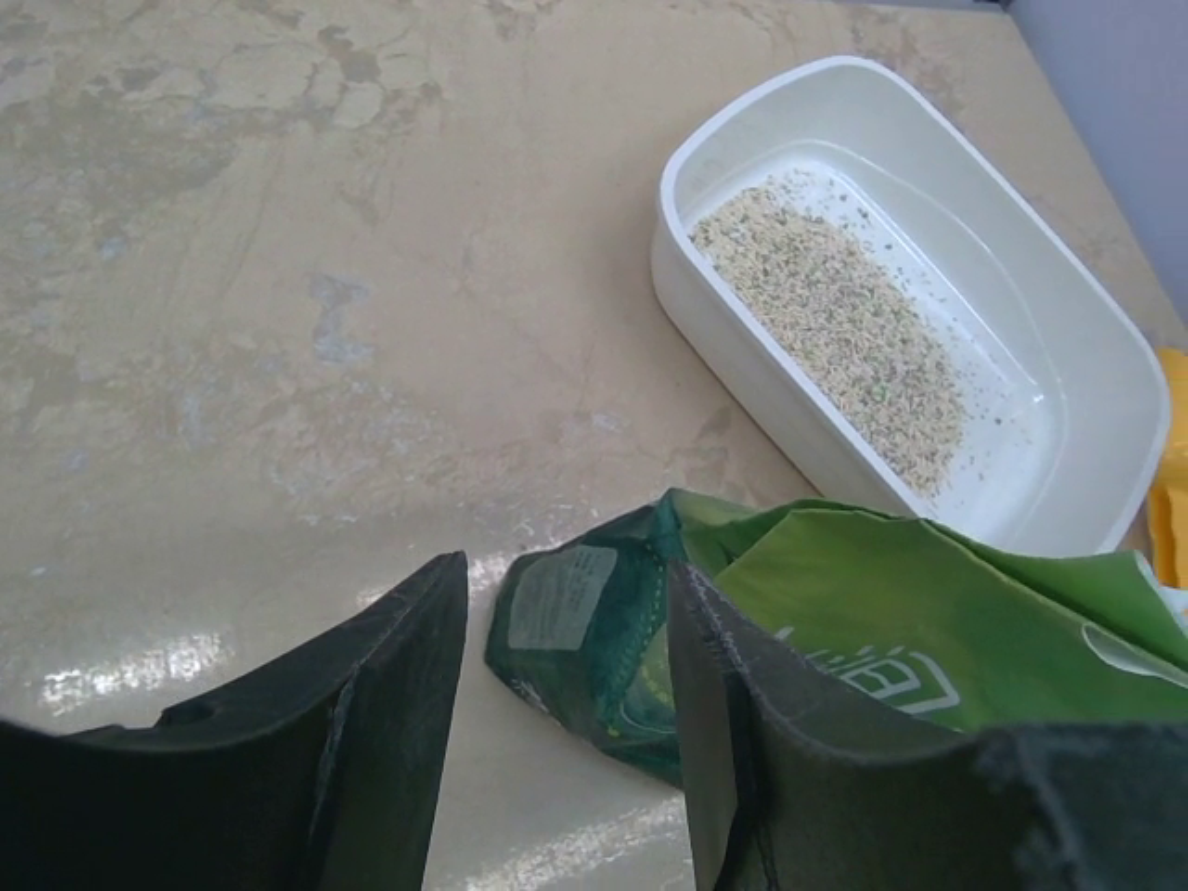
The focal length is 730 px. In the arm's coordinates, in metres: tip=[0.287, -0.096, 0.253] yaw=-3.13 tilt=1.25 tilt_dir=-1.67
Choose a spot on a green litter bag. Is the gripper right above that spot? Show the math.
Green litter bag: pixel (591, 645)
Spot straight below the gripper: (436, 673)
Offset right in the image ≈ 0.046 m
Offset up in the image ≈ 0.002 m
Image right, in the arm's axes = (cos(yaw), sin(yaw)) = (cos(-3.13), sin(-3.13)) = (-1.000, -0.012)
Image up, in the arm's axes = (-sin(yaw), cos(yaw)) = (0.012, -1.000)
Move = offset right × image right + offset up × image up = 0.046 × (-1.000, -0.012) + 0.002 × (0.012, -1.000) = (-0.046, -0.003) m
Goal = tip + move = (0.287, -0.096) + (-0.046, -0.003) = (0.241, -0.099) m
Distance to move = √((-0.046)² + (-0.003)²) = 0.046 m
Lined up (within 0.02 m)? 0.046 ≥ 0.02, so no
